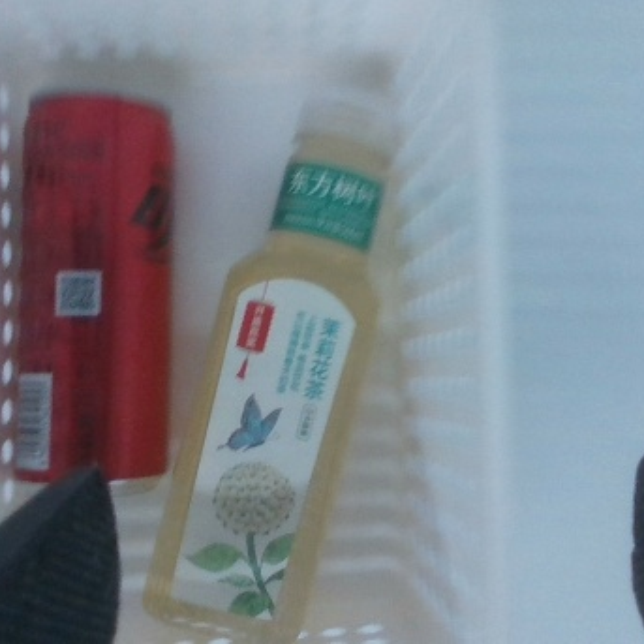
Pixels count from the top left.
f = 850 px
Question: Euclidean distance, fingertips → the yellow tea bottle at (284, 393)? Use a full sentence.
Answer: The separation between the fingertips and the yellow tea bottle at (284, 393) measures 0.168 m.

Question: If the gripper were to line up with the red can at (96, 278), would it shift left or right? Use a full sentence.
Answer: Compared with the jaws, the red can at (96, 278) is off to the left.

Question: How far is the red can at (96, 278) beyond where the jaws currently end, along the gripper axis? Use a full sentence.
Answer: Depth-wise, along the approach, the red can at (96, 278) lies in front of the fingers by 0.187 m.

